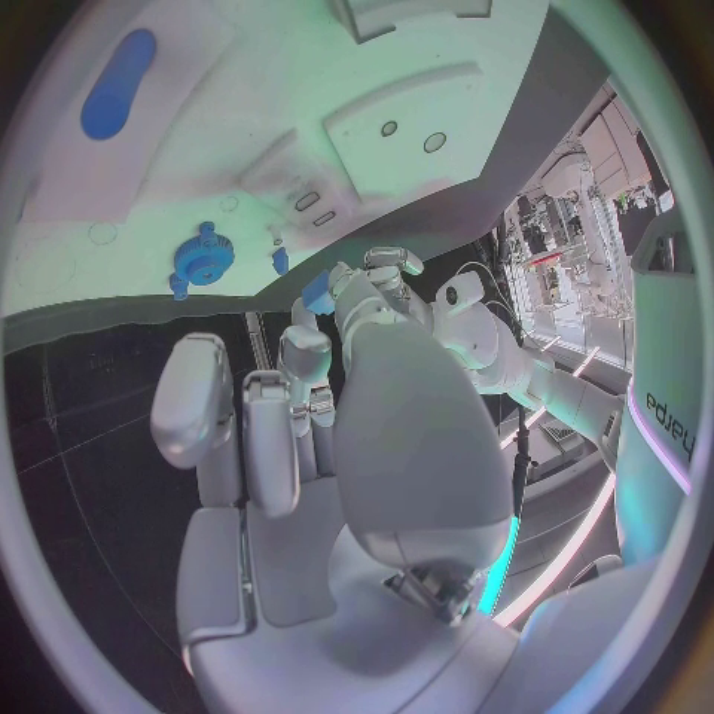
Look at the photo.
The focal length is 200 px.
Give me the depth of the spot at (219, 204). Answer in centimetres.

It's roughly 12.0 cm from the lens.

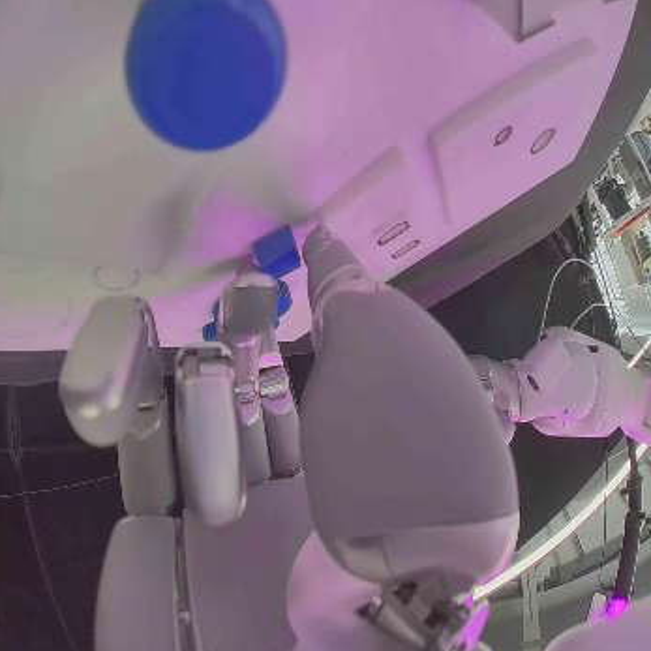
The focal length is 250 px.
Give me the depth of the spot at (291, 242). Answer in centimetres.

It's roughly 12.9 cm from the lens.

